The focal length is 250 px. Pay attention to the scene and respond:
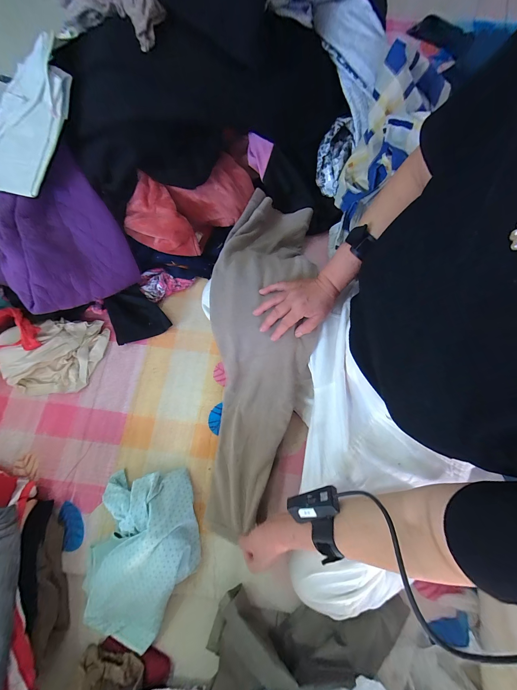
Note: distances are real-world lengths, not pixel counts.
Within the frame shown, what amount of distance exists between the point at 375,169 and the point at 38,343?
0.84 m

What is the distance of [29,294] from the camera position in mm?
527

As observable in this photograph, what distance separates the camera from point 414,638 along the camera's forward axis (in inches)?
18.19

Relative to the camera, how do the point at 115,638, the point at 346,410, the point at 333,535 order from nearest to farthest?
the point at 333,535 < the point at 346,410 < the point at 115,638

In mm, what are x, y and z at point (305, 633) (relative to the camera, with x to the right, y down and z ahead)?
(84, 514, 441)

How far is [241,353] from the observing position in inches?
19.13

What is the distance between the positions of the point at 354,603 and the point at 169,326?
625mm

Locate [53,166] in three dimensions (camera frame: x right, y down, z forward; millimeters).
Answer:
(-407, -352, 499)

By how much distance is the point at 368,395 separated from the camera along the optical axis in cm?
41.9

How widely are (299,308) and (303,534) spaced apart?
0.34m

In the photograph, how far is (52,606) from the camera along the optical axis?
1.560 feet

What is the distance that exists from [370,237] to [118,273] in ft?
1.75

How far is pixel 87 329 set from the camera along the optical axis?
61.4cm

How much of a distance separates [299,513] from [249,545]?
0.14 m

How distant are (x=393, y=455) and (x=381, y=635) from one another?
0.34 m

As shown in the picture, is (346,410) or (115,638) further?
(115,638)

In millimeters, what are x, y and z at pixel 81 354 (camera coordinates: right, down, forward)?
(-424, 23, 601)

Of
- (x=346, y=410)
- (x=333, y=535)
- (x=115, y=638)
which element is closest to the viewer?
(x=333, y=535)

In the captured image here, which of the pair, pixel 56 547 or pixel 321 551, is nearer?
pixel 321 551

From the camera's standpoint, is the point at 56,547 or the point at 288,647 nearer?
the point at 288,647

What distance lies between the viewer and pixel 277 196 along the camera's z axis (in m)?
0.65

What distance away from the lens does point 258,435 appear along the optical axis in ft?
1.68

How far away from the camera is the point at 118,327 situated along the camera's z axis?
60.1cm
